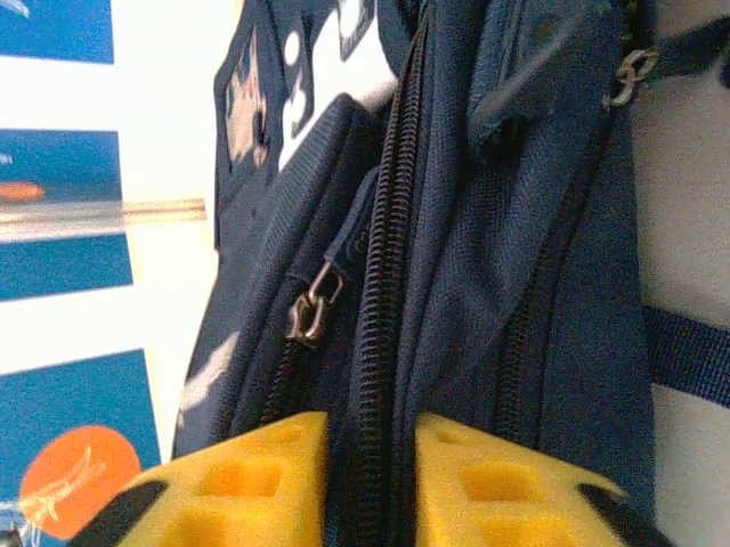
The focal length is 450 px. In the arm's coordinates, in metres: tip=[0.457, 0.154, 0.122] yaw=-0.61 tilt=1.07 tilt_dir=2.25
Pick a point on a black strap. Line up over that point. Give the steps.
Black strap: at (688, 350)
Spot straight below the gripper: (460, 404)
Gap right in the picture: about 0.014 m
Gap up in the picture: about 0.004 m
Picture right, in the arm's axes = (cos(yaw), sin(yaw)) = (cos(-0.61), sin(-0.61)) = (0.820, -0.573)
Picture up, in the arm's axes = (-sin(yaw), cos(yaw)) = (0.573, 0.820)
Move = gap right * picture right + gap up * picture up = 0.014 * (0.820, -0.573) + 0.004 * (0.573, 0.820) = (0.014, -0.005) m
Goal = tip + move = (0.457, 0.154) + (0.014, -0.005) = (0.471, 0.149) m
Distance to move = sqrt(0.014^2 + (-0.005)^2) = 0.015 m
Already lined up (within 0.02 m)? 0.015 < 0.02, so yes
